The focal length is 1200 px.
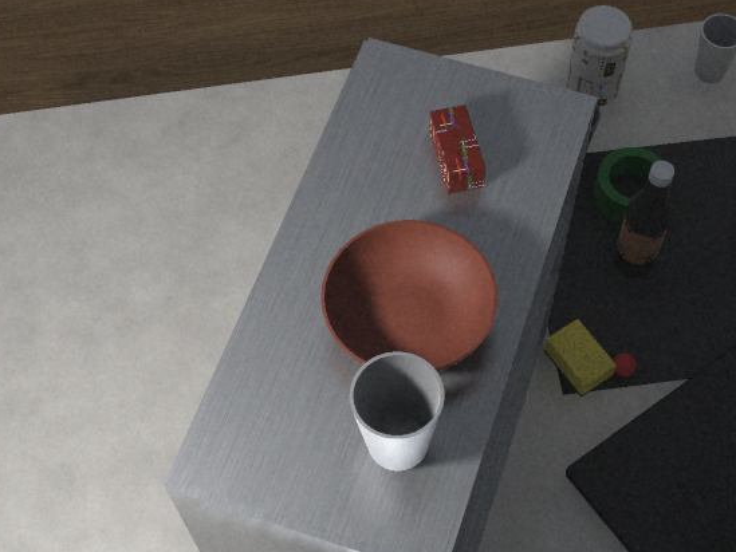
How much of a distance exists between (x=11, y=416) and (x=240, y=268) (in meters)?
0.37

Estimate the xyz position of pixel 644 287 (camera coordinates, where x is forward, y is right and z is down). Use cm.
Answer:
(169.9, 39.5, 1.6)

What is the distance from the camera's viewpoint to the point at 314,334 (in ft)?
3.57

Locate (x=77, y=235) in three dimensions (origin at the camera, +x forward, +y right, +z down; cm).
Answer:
(177.4, -42.5, -6.0)

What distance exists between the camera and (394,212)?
3.772 ft

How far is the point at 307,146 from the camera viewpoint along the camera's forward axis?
6.036 feet

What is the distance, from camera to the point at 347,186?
1.17 m

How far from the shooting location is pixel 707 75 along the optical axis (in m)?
1.86

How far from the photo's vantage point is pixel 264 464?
1.03 metres

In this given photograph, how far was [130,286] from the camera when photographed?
1.73m

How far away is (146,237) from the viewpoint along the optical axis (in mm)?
1768

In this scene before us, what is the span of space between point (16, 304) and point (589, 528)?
33.60 inches

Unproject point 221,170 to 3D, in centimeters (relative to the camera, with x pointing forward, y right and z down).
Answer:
(182.2, -22.0, -15.9)

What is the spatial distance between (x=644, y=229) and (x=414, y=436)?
767mm

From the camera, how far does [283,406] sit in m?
1.05
